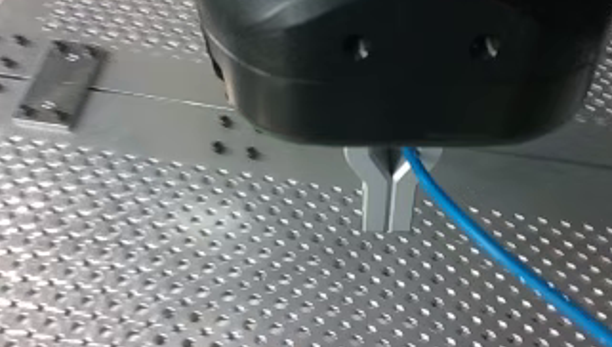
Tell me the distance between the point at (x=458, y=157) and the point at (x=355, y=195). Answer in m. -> Around 0.106 metres
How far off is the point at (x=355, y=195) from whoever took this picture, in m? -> Around 0.499 metres
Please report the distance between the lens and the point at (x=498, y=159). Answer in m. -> Around 0.525 metres
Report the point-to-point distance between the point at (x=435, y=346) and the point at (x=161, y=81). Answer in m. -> Around 0.347 metres
